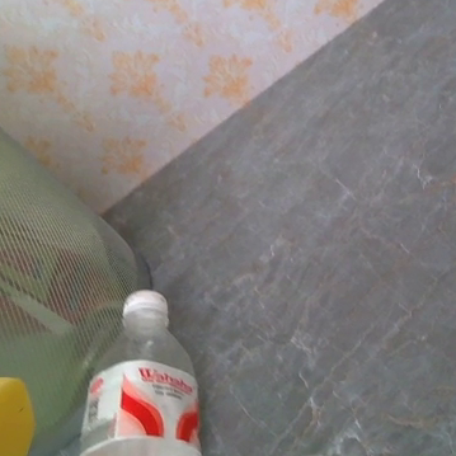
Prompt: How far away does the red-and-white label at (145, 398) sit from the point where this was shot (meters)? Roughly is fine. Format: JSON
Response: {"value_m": 0.29}

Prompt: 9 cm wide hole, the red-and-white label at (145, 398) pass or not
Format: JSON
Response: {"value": true}

